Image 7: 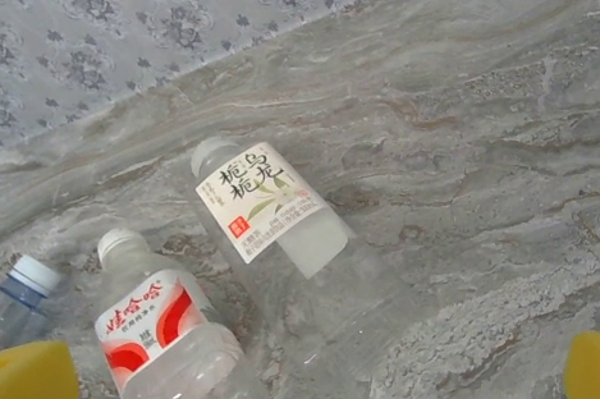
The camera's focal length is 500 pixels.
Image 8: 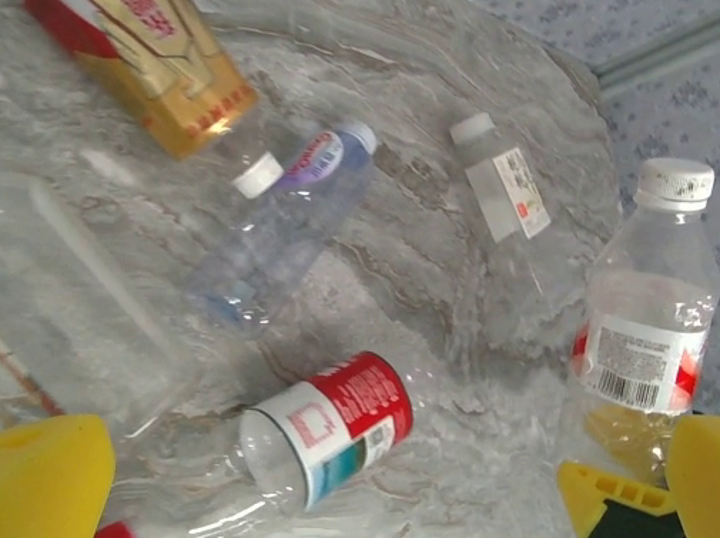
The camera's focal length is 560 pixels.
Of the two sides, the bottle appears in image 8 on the right.
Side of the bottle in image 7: left.
